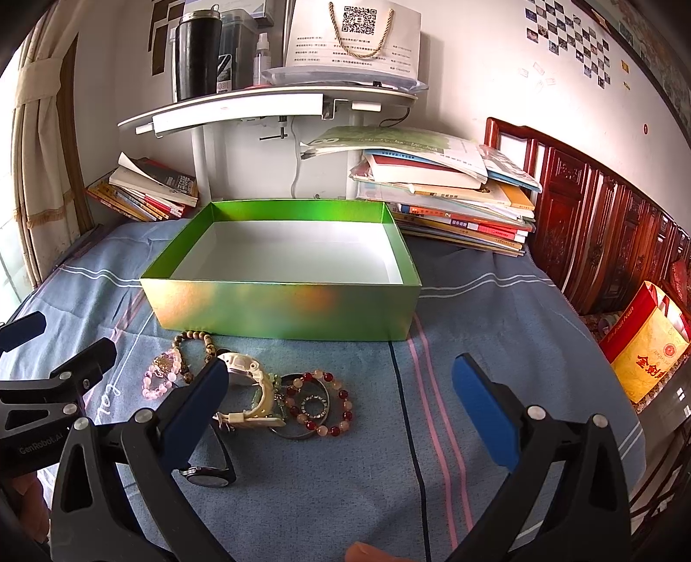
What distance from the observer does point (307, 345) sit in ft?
0.847

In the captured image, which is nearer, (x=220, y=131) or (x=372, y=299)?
(x=372, y=299)

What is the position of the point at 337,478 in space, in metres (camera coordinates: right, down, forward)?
(-0.005, 0.142, 0.154)

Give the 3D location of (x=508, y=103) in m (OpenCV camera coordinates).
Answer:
(0.409, -0.442, 0.462)

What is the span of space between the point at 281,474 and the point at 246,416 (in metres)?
0.052

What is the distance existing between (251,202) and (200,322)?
20.6 centimetres

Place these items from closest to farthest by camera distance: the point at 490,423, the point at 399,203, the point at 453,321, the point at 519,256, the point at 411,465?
the point at 490,423, the point at 411,465, the point at 453,321, the point at 399,203, the point at 519,256

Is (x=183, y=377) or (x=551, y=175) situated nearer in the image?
(x=183, y=377)

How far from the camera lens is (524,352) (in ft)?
0.822

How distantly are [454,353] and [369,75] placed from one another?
0.356 m

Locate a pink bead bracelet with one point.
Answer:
[160,379]

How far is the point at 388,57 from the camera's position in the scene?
1.136 feet

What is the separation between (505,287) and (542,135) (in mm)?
511

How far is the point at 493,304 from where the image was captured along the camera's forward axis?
0.310 m

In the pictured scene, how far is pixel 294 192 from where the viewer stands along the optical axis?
62.1cm

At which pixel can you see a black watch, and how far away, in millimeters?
[209, 473], 134 millimeters

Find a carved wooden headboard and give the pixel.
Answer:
(606, 225)

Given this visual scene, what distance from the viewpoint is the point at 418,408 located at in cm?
20.5

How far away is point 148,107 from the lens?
432 mm

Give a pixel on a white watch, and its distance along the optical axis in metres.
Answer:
(268, 397), 0.182 metres

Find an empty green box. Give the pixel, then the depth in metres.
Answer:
(280, 312), 0.235 metres

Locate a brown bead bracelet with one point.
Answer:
(193, 335)

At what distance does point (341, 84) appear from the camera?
0.268 metres
